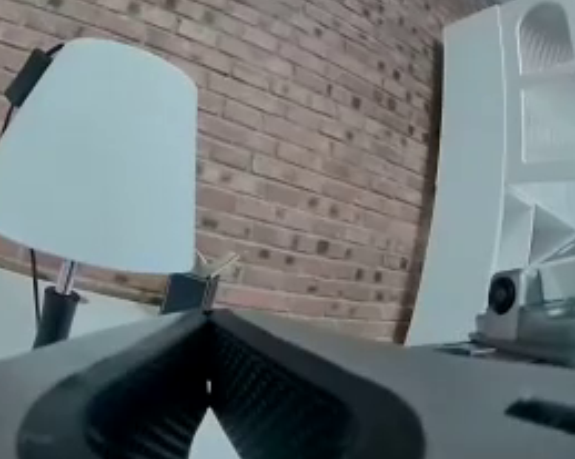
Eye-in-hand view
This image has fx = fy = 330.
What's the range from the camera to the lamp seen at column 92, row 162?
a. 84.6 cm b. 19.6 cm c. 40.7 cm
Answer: b. 19.6 cm
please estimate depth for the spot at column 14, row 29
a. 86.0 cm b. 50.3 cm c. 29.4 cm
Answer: b. 50.3 cm
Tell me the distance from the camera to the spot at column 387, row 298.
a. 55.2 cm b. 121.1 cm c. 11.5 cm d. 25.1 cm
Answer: b. 121.1 cm
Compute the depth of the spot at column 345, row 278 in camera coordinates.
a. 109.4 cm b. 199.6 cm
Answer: a. 109.4 cm
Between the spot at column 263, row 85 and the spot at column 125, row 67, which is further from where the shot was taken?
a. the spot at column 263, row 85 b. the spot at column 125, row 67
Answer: a. the spot at column 263, row 85
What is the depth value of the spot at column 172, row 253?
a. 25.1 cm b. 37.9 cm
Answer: a. 25.1 cm
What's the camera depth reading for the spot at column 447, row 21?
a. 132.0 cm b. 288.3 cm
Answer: a. 132.0 cm
